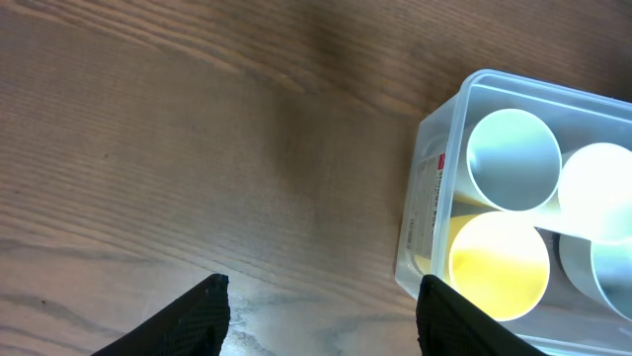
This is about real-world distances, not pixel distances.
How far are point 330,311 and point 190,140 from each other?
20.1 centimetres

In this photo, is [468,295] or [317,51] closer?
[468,295]

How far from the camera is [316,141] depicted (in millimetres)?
303

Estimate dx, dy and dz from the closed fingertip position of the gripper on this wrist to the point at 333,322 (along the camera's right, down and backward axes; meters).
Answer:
(0.015, 0.098, -0.198)

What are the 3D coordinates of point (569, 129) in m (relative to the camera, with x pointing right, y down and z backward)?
(0.206, -0.041, -0.260)

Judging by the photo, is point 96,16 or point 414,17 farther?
point 414,17

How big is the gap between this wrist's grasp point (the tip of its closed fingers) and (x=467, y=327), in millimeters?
44

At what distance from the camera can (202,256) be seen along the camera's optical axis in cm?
28.2

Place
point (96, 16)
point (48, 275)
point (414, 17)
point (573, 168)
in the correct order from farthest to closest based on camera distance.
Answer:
point (414, 17)
point (96, 16)
point (48, 275)
point (573, 168)

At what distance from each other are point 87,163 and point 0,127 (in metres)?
0.07

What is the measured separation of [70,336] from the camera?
0.862ft

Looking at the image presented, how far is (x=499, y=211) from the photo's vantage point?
223mm

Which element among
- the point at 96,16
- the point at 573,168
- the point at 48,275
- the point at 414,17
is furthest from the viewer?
the point at 414,17

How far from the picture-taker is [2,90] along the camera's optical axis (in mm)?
270

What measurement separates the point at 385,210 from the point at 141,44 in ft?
0.89

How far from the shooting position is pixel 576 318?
323 mm

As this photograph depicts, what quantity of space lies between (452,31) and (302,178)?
8.64 inches

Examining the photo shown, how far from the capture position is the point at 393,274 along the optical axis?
0.999 ft

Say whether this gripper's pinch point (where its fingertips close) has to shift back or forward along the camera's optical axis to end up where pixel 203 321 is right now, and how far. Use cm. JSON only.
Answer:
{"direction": "back", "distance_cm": 1.8}

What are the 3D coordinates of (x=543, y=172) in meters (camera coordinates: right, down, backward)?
(0.164, -0.005, -0.231)

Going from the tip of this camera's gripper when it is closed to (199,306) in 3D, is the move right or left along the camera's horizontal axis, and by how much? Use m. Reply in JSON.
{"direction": "left", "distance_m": 0.027}

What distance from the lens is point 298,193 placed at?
0.30 meters

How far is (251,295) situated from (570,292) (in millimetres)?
320

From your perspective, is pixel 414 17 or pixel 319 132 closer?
pixel 319 132

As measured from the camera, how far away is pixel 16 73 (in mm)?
272

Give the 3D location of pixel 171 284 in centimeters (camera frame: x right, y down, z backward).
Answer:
(-12.7, 9.1, -27.7)

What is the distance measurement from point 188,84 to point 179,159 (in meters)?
0.07
